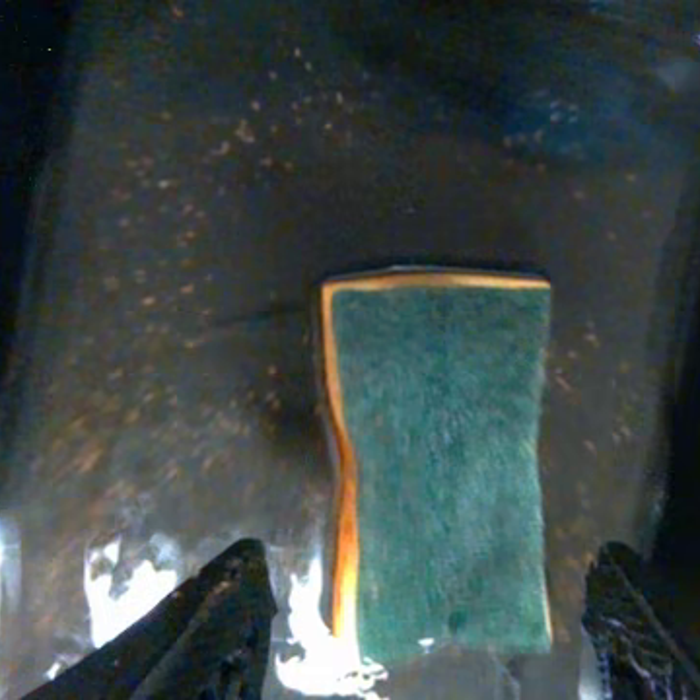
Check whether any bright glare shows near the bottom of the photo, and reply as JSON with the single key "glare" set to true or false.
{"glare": true}

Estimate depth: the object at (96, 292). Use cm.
15.8 centimetres

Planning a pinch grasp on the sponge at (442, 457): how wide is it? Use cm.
4.6 centimetres

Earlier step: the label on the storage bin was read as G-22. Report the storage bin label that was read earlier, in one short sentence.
The storage bin label was G-22.

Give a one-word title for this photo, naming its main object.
Sponge

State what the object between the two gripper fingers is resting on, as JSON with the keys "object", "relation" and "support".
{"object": "sponge", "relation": "on", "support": "dark, speckled surface"}

